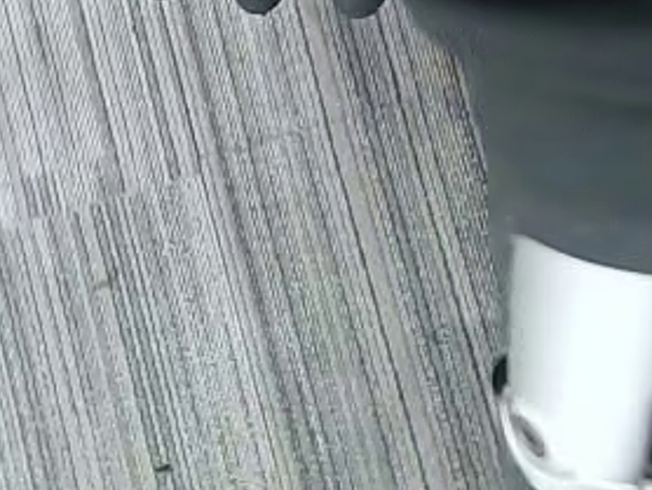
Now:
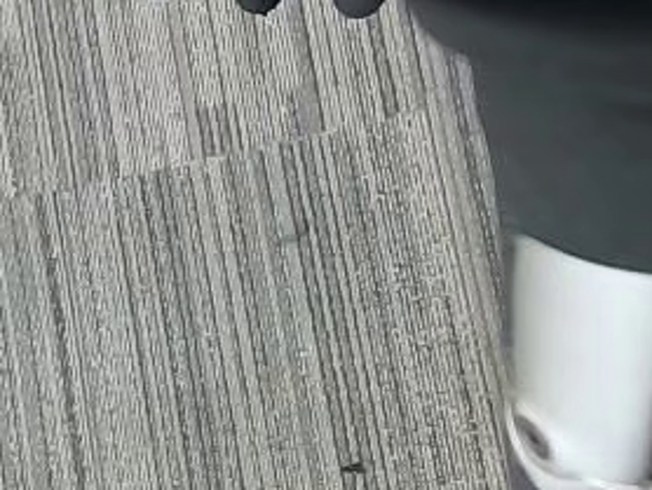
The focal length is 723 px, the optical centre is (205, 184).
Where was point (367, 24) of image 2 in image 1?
[152, 102]
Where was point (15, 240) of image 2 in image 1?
out of view
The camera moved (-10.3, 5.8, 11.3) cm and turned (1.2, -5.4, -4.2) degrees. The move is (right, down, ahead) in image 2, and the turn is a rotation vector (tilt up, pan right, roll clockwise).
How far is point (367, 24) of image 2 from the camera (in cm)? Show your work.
Same point in image 1: (152, 102)
Lens distortion: small
Corrected for the turn = (152, 102) rotated by (-1.2, 5.4, 4.2) degrees = (226, 116)
Disparity in x = 226 − 367 = -141 px
Pixels from centre = 226 − 205 = 21 px
Depth = (focal length × move right − pixels from centre × move ahead) / disparity = (723 × (-10.3) − 21 × 11.3) / (-141) = (-7446.9 − 237.3) / (-141) = -7684.2 / (-141) = 54.5 cm
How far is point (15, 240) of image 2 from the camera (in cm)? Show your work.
Same point in image 1: out of view, so can't triangulate
Depth ≈ 63.5 cm
